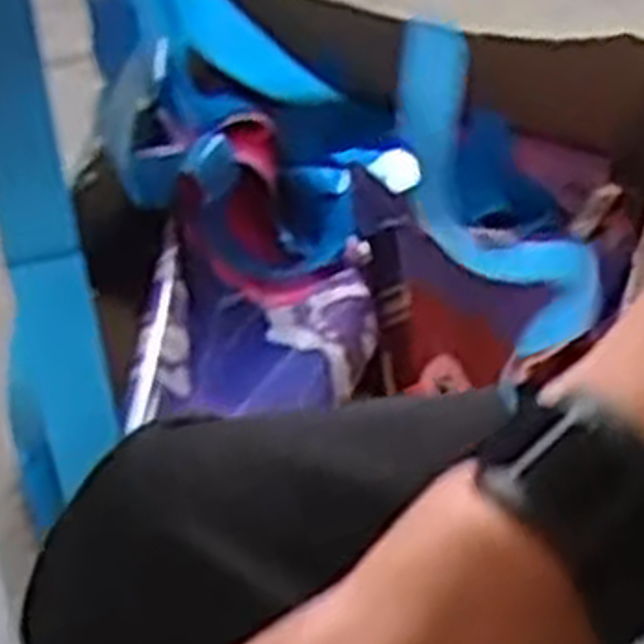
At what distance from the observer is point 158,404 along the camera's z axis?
0.81 m

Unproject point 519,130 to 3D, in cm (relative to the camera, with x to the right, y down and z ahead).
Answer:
(14.9, -14.5, 104.4)

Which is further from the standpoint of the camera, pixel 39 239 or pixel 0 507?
pixel 0 507

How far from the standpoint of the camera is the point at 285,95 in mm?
1062

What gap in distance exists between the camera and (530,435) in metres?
0.32

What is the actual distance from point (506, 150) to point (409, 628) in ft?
2.59

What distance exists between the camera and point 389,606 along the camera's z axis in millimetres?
296

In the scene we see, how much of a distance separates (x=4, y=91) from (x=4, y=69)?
0.52 inches

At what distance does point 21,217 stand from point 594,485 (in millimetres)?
453

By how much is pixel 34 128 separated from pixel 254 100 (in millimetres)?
400

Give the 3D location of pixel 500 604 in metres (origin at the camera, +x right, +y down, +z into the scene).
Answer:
(0.038, 0.060, 0.299)

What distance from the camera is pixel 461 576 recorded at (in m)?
0.30

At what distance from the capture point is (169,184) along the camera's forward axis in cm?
95.9

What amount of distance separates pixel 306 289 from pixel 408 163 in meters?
0.13

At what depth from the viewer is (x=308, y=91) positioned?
3.502ft

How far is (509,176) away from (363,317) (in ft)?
0.72

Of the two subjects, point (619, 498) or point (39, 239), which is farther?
point (39, 239)

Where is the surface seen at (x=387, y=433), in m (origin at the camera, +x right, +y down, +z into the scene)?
(0.021, 0.036, 0.450)

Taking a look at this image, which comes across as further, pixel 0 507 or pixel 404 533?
pixel 0 507

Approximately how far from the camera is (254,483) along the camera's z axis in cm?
42.8

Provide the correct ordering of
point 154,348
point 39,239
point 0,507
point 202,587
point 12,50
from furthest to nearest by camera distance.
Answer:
point 0,507 → point 154,348 → point 39,239 → point 12,50 → point 202,587

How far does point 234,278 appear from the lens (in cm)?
93.2

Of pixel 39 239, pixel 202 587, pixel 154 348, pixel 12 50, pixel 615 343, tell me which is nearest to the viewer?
pixel 615 343
